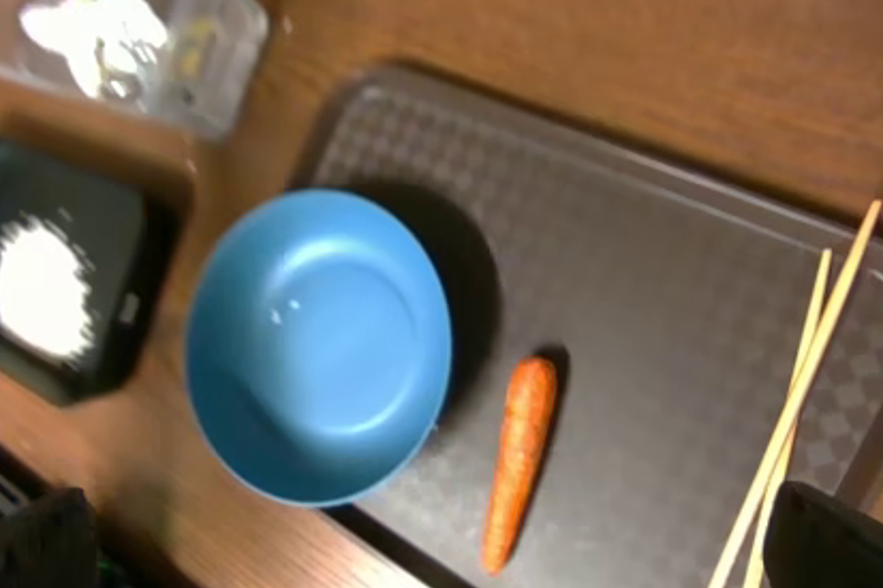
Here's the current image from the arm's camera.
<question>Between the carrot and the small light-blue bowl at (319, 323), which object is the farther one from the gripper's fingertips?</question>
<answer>The small light-blue bowl.</answer>
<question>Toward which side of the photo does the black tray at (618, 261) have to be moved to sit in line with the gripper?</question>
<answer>Left.</answer>
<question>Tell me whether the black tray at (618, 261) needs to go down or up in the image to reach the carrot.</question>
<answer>Down.</answer>
